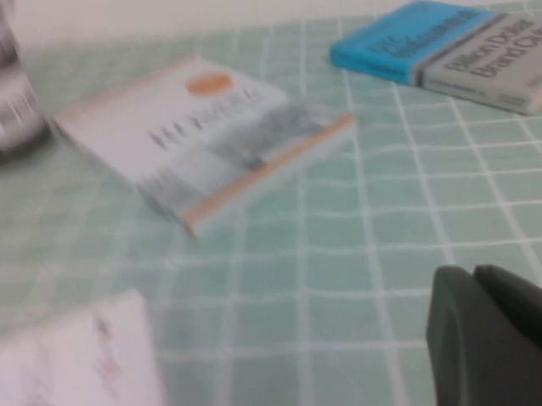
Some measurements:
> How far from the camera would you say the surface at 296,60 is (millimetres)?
601
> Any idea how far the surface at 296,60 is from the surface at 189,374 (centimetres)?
41.6
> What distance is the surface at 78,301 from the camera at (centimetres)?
34.3
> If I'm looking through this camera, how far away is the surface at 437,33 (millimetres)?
558
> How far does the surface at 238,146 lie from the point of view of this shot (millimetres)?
434
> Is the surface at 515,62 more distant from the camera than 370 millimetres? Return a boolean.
True
